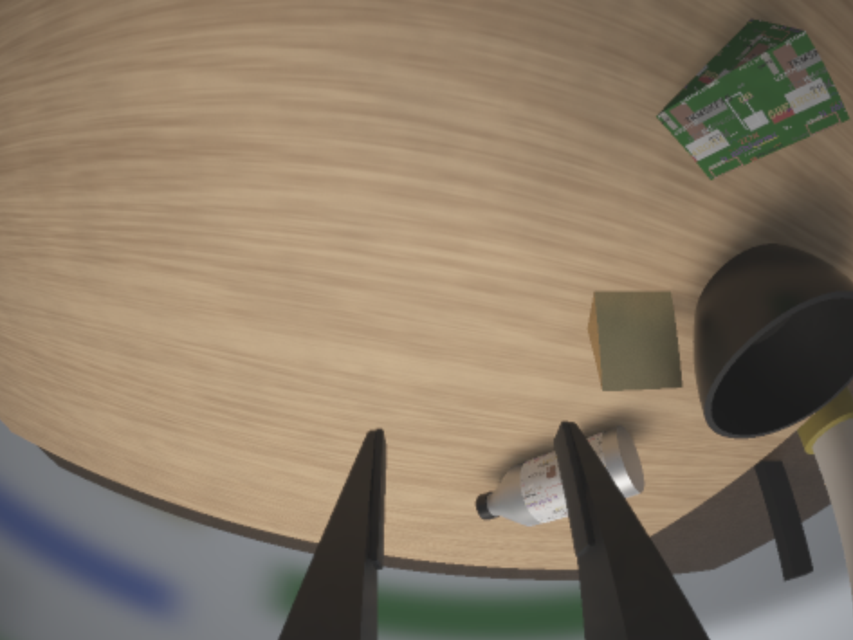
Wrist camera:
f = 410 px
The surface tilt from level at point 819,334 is 73°.
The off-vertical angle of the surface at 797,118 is 62°.
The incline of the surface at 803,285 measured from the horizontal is 85°.
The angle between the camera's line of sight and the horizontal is 47°.
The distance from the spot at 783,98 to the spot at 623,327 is 0.16 meters.
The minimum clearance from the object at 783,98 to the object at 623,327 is 0.08 meters.
